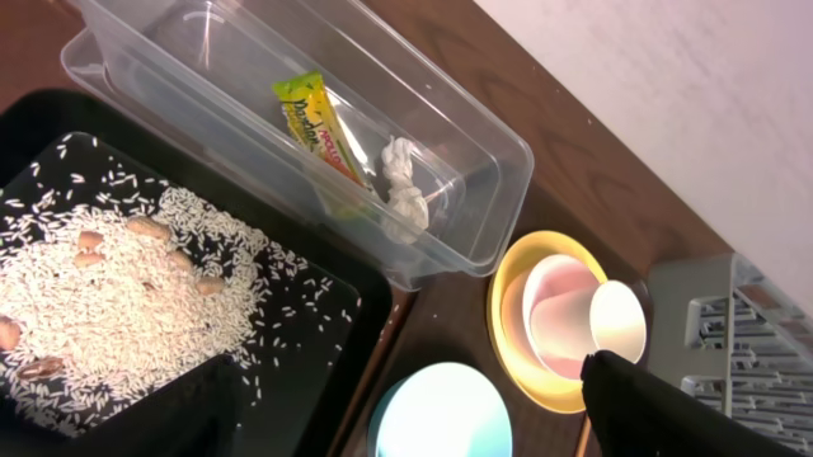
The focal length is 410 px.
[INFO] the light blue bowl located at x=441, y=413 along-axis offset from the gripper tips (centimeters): 17
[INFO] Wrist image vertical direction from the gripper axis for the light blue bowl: down
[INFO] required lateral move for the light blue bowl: right
